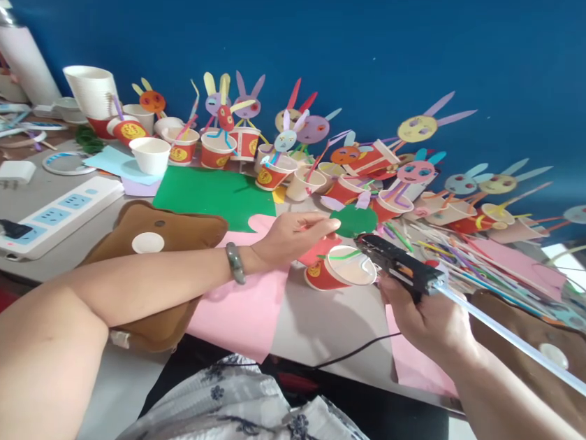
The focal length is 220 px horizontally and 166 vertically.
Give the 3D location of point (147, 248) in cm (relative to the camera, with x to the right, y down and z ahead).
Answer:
(-18.1, 4.9, 24.8)

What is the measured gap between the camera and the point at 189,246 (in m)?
0.282

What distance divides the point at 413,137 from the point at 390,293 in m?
0.375

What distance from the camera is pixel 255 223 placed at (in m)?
0.408

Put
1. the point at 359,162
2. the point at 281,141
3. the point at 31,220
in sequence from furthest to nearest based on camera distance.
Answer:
the point at 359,162 > the point at 281,141 > the point at 31,220

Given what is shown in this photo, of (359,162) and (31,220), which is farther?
(359,162)

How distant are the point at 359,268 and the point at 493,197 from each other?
45.1 cm

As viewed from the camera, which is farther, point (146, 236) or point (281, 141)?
point (281, 141)

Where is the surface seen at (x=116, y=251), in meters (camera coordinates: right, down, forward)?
(-0.221, 0.054, 0.242)

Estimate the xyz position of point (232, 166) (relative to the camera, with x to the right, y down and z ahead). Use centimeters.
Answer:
(-14.8, -17.1, 51.8)

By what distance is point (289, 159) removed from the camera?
489 millimetres

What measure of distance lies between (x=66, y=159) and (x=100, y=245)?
0.952ft

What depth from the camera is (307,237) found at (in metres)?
0.260

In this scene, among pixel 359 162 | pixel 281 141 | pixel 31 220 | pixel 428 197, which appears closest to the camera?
pixel 31 220

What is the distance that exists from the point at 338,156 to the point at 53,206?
0.506 metres

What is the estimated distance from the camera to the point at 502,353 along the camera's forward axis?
411 mm

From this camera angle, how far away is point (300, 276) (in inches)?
15.00

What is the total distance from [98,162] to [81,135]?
0.250 ft

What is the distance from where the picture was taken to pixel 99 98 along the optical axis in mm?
336

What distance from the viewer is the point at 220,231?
31.5 cm

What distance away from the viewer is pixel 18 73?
1.056ft

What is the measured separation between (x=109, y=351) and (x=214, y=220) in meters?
0.820

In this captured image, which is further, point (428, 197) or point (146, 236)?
point (428, 197)
